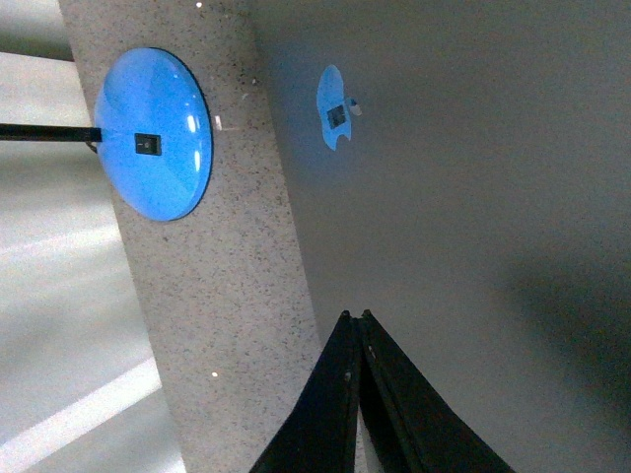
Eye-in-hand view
- Let me know the depth of the surface at (334, 240). A rough figure will do.
- 10 inches
- In this picture, how far from the camera is the surface at (209, 126)? A rough figure will do.
- 11 inches
- Say how much deeper the surface at (107, 68) sits than the surface at (438, 441). A rough figure will do.
- 11 inches
- So how far away from us is the surface at (283, 242) in this picture? A rough figure will do.
- 11 inches
- Quick one: depth of the surface at (62, 135)? A rough figure will do.
- 12 inches
- Is it more than 1.6 inches from the camera to the surface at (437, 437)?
- yes
- What's the length of the vector from the surface at (334, 240) to the surface at (437, 437)? A rough figure will do.
- 7 inches
